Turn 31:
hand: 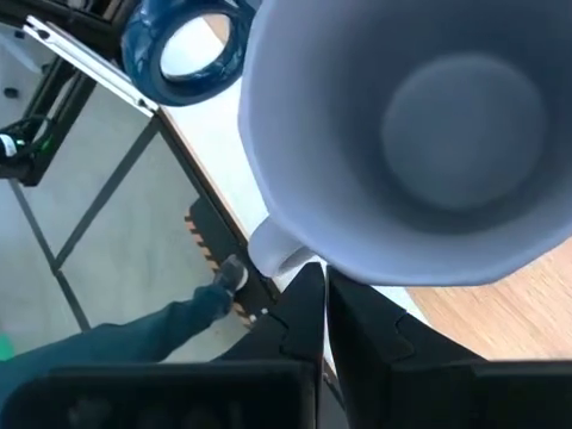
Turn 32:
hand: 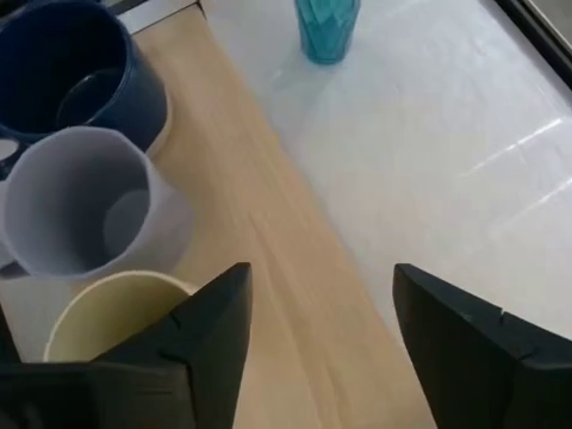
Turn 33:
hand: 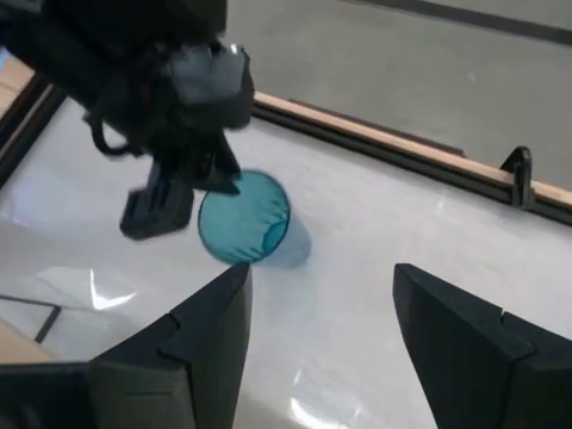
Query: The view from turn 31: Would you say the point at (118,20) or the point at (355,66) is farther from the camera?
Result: the point at (118,20)
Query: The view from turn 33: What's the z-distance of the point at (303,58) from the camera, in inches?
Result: 69 inches
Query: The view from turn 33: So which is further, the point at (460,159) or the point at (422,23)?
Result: the point at (422,23)
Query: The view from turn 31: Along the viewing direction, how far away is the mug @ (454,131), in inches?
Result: 6 inches
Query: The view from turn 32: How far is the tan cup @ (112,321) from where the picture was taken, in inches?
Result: 7 inches
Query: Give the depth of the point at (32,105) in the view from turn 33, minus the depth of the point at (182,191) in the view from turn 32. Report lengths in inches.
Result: 15 inches
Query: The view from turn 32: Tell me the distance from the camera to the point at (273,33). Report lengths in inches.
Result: 20 inches
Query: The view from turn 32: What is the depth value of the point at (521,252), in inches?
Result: 17 inches
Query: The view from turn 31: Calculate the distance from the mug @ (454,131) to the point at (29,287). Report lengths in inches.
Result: 104 inches
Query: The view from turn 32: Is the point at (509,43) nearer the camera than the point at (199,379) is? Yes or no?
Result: no
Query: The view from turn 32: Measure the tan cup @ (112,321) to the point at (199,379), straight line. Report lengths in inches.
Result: 6 inches
